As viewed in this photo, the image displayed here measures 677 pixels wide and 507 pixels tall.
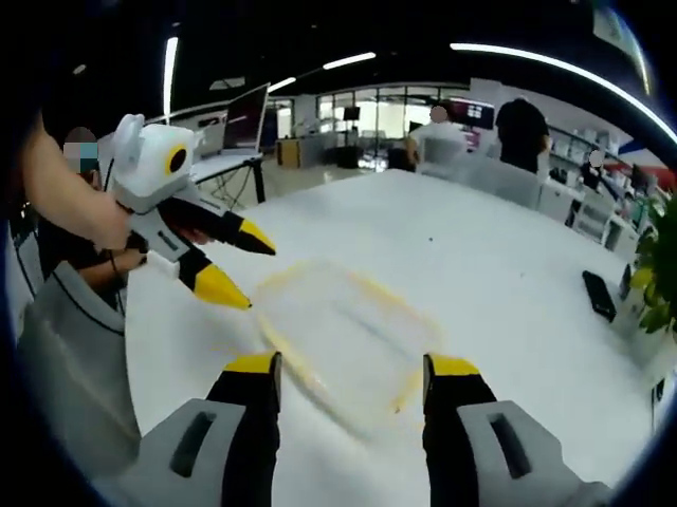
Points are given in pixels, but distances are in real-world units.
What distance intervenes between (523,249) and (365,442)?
0.514 meters

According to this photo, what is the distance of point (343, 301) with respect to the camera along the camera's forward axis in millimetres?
302

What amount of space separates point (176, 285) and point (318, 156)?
5056mm

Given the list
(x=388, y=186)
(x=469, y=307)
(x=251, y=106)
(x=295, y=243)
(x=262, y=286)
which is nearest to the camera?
(x=469, y=307)

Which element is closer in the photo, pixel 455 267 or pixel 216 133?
pixel 455 267

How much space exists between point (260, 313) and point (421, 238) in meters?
0.342

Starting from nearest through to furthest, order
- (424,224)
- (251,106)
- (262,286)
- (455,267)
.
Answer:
(262,286) → (455,267) → (424,224) → (251,106)

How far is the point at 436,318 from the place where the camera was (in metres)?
0.271

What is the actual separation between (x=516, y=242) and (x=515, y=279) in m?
0.181

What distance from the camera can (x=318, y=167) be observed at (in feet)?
15.804

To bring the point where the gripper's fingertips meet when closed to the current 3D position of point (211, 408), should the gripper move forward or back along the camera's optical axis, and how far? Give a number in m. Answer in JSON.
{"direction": "back", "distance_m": 0.076}

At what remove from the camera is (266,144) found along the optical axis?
4905mm

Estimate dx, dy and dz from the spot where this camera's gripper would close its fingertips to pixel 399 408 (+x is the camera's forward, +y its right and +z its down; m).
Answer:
(0.047, 0.037, 0.089)

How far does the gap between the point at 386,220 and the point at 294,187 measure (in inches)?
130.35

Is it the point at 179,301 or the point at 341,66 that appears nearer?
the point at 179,301

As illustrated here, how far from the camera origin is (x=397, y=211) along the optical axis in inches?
22.80

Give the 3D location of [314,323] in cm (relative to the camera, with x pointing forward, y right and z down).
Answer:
(26.9, -4.2, 8.3)

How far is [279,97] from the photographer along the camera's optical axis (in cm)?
466.9

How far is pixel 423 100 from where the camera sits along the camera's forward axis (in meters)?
4.351

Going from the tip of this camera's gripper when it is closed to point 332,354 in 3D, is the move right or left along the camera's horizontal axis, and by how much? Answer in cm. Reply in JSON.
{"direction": "left", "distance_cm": 2.8}

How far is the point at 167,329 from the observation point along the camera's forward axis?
23.7cm

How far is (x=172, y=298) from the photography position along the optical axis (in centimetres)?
29.2

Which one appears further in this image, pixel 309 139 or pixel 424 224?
pixel 309 139

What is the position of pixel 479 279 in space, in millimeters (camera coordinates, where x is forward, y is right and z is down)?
(334, 224, 38)

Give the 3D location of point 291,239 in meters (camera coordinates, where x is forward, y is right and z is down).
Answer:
(0.453, -0.117, -0.037)

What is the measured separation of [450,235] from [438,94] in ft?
18.891

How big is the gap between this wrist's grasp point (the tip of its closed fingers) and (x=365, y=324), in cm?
14.3
